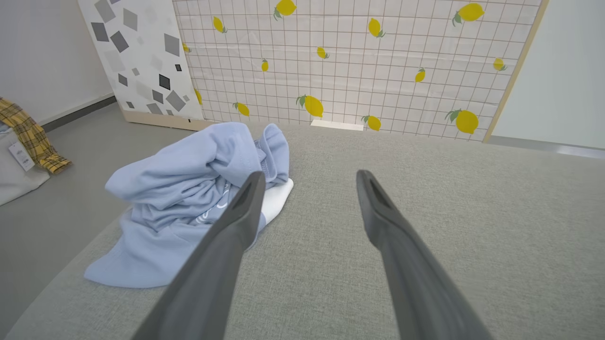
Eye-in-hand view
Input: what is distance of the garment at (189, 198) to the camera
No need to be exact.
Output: I'd say 0.23 m.
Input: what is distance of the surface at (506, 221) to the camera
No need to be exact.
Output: I'd say 0.25 m.
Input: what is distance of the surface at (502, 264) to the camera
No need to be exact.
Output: I'd say 0.21 m.
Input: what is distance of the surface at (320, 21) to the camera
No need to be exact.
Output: I'd say 0.79 m.
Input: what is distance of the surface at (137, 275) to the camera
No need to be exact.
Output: I'd say 0.22 m.
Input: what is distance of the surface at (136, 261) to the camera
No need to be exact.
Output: I'd say 0.22 m.
